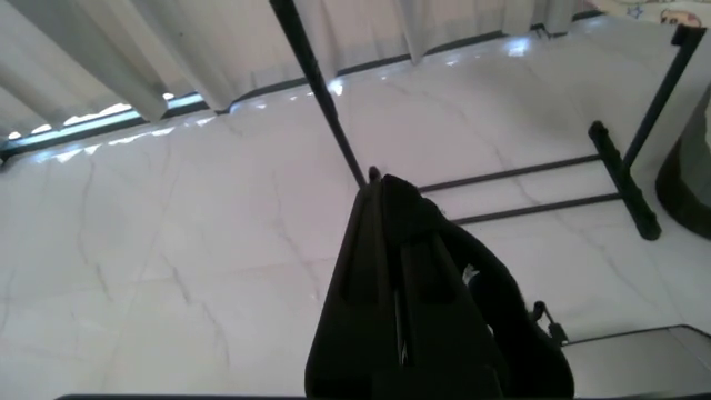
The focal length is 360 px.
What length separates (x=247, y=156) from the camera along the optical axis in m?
1.52

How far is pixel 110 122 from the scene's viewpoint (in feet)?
6.01

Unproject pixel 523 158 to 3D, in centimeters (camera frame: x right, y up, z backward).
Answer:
(54.6, 13.7, -115.2)

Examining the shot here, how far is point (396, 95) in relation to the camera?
4.827ft

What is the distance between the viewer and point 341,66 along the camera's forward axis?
1.59 metres

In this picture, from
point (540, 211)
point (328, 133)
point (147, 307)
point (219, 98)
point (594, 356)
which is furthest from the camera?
point (219, 98)

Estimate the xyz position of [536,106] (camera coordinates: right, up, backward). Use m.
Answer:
(0.637, 0.331, -1.250)

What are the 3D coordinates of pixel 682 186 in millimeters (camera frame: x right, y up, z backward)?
(772, 35, -837)

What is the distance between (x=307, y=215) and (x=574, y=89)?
103.0 cm

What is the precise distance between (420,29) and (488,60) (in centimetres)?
30.0

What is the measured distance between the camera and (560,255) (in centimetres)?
96.2

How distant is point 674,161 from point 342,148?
81.2 cm

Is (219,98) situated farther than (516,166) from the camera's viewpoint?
Yes

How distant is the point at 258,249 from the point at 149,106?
39.81 inches

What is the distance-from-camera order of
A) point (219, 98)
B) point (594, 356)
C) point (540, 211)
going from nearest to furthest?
point (594, 356)
point (540, 211)
point (219, 98)

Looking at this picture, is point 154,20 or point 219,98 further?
point 219,98

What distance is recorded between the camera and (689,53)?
68.3 cm

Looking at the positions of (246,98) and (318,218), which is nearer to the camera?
(318,218)

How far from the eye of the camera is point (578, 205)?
3.345 ft

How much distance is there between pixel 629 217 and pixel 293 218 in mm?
1006

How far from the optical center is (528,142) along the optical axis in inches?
46.42

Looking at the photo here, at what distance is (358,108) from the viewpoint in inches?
58.78

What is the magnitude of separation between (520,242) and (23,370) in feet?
5.54
